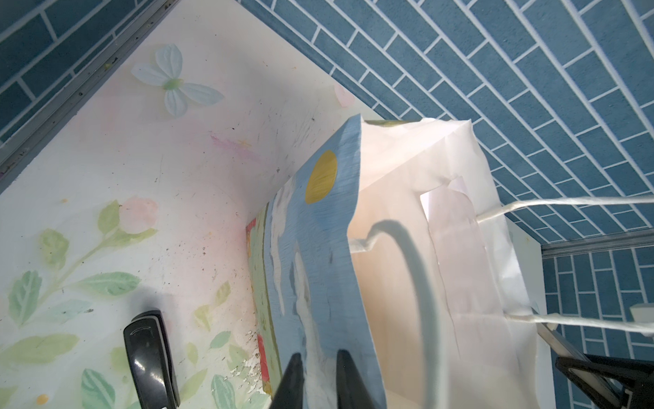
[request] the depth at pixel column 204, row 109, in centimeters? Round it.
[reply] Estimated at 37 cm.
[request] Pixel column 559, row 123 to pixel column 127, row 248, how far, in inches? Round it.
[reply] About 30 in apart.
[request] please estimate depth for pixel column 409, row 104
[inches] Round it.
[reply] 22 in from the camera.
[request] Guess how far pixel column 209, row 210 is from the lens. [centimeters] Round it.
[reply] Looks like 33 cm.
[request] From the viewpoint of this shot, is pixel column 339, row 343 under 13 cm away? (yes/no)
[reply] Yes
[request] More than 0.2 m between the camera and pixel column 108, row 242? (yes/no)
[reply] Yes
